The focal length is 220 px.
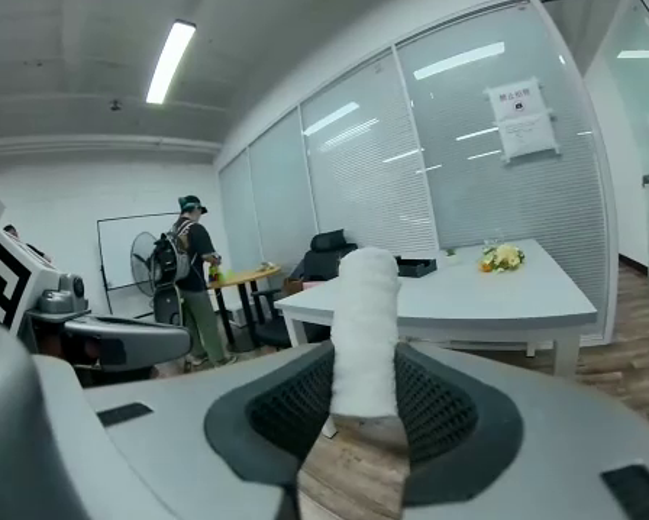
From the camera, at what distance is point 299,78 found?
1966mm

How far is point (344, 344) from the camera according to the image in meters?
0.10

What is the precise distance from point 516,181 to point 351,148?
129.8 cm

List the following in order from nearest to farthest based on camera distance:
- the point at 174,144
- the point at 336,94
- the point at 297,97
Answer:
the point at 336,94 → the point at 297,97 → the point at 174,144

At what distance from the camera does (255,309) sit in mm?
2775

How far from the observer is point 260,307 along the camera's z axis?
270.3 cm

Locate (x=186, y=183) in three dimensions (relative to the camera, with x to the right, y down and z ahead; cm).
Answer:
(-240.3, -124.0, 341.1)

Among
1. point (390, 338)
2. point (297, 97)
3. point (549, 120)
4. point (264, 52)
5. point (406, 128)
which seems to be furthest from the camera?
point (264, 52)

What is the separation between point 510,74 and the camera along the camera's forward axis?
2.520 feet

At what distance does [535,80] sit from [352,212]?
166.1 centimetres

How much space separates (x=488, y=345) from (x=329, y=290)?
4.140 ft

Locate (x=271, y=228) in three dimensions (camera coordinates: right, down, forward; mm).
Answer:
(-666, -389, 2738)

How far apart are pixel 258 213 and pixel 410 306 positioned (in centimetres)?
268.4

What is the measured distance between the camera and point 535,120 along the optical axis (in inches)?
30.12

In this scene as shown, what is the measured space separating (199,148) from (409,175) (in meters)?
3.44

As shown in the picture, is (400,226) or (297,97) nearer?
(400,226)

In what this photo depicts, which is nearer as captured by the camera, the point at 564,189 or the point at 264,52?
the point at 564,189

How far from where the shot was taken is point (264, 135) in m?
2.55

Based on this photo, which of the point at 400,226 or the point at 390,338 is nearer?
the point at 390,338

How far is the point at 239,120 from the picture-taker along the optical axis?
2.91 m

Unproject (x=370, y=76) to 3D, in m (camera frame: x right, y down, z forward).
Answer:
(0.327, -1.527, 1.432)

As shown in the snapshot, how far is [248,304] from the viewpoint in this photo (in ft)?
7.58

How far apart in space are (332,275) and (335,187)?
31.31 inches
